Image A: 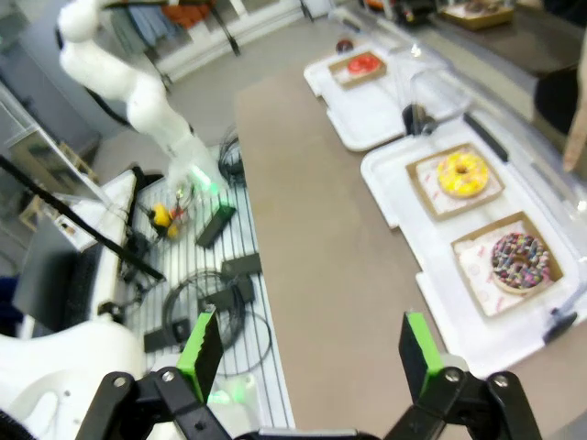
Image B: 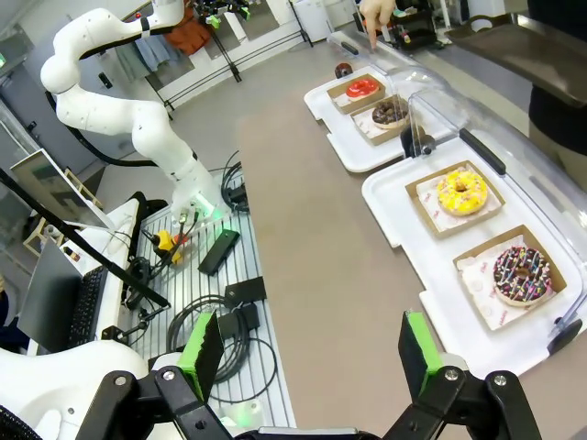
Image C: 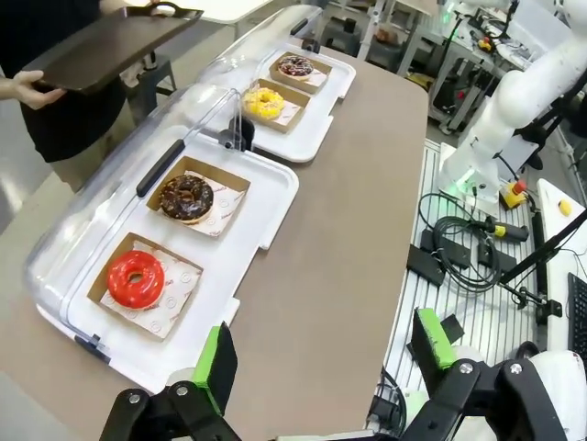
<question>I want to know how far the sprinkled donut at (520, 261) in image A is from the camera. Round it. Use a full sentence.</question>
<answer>From the lens, the sprinkled donut at (520, 261) in image A is about 39 centimeters away.</answer>
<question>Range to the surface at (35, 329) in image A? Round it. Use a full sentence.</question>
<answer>The surface at (35, 329) in image A appears at a camera distance of 87 centimeters.</answer>
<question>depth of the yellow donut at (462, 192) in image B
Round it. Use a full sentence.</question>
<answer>The yellow donut at (462, 192) in image B is at a depth of 54 centimeters.</answer>
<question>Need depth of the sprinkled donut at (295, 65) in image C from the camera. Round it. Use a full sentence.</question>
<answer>Measured from the camera, the sprinkled donut at (295, 65) in image C is 82 centimeters away.</answer>
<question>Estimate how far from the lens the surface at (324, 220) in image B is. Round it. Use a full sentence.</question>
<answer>Along the camera's viewing axis, the surface at (324, 220) in image B is 67 centimeters out.</answer>
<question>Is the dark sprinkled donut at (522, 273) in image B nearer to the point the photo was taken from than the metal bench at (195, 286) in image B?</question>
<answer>yes</answer>
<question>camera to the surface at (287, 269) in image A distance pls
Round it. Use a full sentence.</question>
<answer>The image puts the surface at (287, 269) in image A at a depth of 59 centimeters.</answer>
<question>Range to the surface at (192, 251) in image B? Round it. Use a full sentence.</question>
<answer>The surface at (192, 251) in image B lies at roughly 100 centimeters from the camera.</answer>
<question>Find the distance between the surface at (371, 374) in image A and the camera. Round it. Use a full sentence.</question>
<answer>The z-distance from the camera to the surface at (371, 374) in image A is 43 centimeters.</answer>
